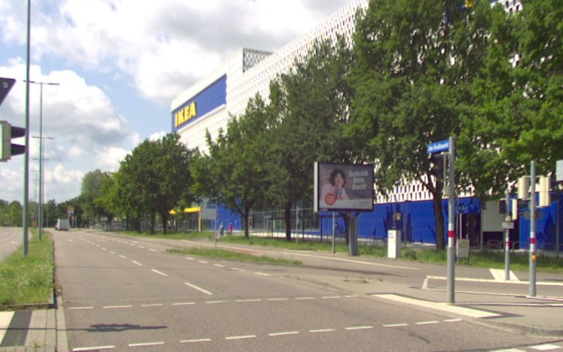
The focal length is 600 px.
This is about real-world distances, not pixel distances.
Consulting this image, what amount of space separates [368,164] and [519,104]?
16.3 m

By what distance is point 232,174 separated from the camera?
194 ft

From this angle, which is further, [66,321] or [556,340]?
[66,321]

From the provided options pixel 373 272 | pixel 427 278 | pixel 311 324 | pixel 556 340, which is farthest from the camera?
pixel 373 272

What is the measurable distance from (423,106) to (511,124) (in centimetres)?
614

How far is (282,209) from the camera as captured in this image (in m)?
56.8

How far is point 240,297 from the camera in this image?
1645cm

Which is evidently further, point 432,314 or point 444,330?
point 432,314

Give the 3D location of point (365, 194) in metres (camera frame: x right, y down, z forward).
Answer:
(5.01, 1.09, 35.37)

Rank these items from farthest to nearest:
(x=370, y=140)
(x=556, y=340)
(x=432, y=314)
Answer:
(x=370, y=140)
(x=432, y=314)
(x=556, y=340)

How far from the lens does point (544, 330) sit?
34.4 feet

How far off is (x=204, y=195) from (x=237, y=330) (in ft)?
191

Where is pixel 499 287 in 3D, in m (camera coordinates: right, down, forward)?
(8.54, 4.23, 23.03)

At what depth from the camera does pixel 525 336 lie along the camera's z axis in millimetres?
9745

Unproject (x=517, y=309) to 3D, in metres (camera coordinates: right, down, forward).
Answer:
(5.83, 3.22, 14.50)

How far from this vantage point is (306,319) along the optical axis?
12.1 m

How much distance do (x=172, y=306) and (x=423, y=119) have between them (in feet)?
74.4

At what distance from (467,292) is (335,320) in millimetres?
10674

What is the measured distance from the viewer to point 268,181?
58.7 metres

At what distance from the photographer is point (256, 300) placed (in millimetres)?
15688

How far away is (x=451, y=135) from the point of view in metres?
33.1

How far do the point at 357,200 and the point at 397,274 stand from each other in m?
8.13

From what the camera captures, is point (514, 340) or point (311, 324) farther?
point (311, 324)
